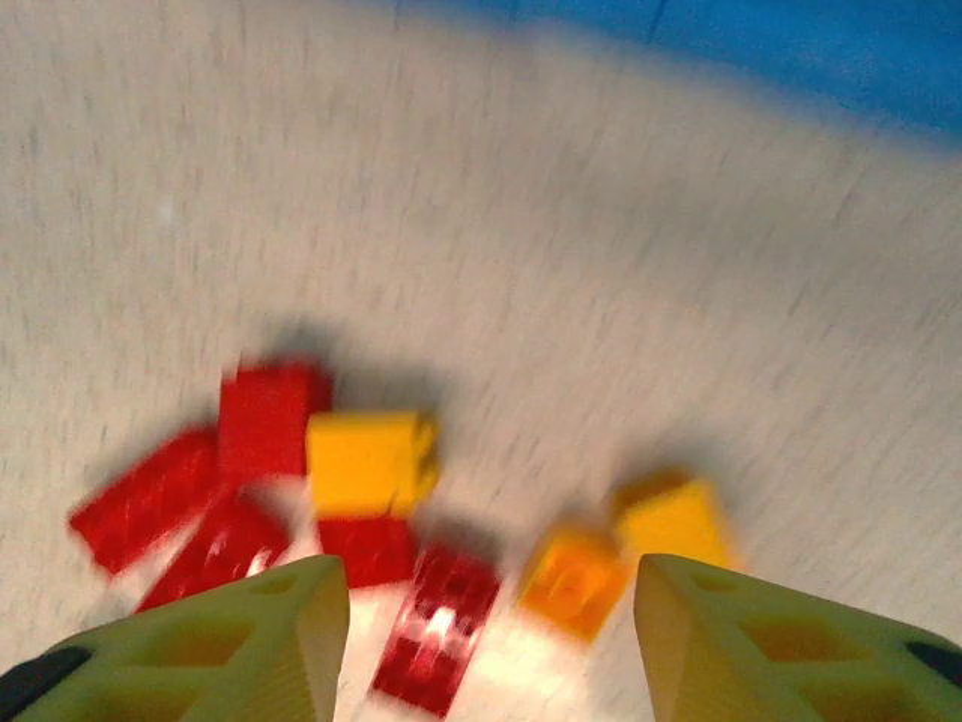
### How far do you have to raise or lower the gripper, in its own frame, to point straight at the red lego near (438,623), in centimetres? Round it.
11 centimeters down

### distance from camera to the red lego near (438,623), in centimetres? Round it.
22 centimeters

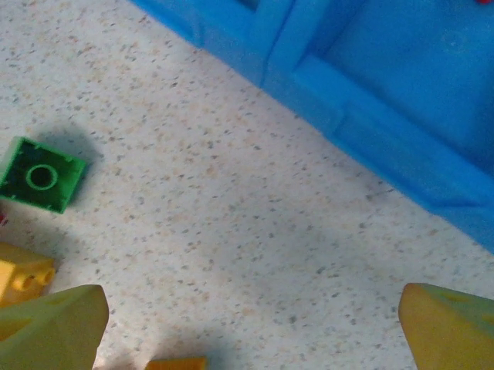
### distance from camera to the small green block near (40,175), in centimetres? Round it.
16 centimeters

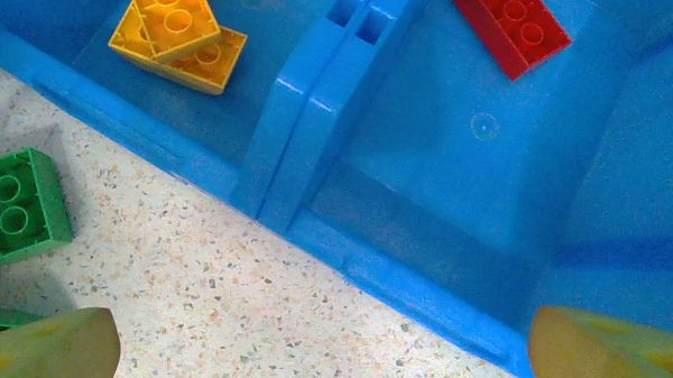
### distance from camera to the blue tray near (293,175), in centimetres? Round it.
15 centimeters

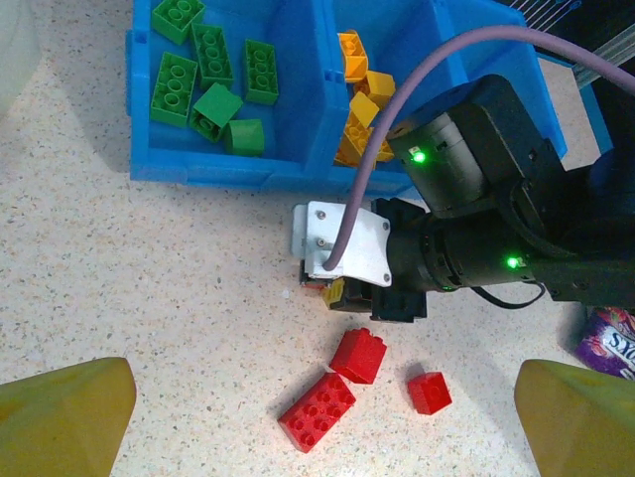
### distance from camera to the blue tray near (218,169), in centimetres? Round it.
32 centimeters

